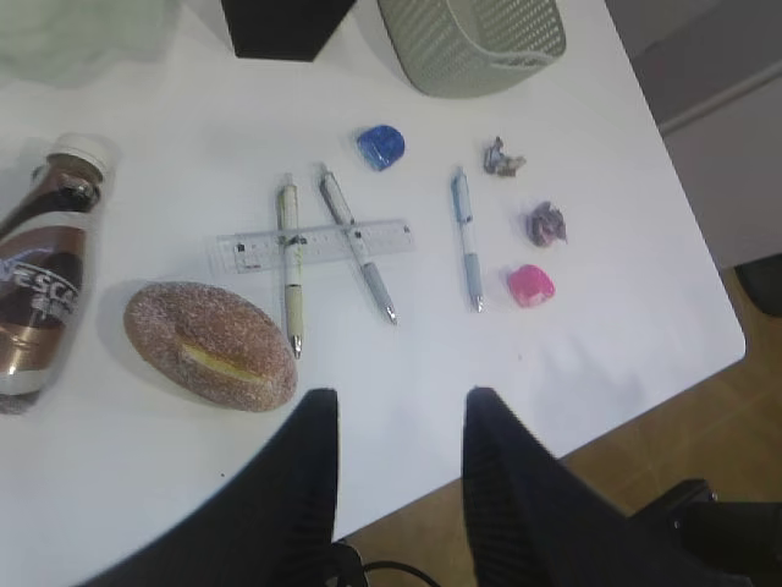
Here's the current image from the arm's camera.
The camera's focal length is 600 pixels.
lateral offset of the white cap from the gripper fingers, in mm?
left 188
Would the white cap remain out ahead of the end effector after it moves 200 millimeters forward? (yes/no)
yes
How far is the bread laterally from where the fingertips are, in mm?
left 116
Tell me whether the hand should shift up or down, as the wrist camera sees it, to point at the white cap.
up
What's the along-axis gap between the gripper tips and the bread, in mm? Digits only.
213
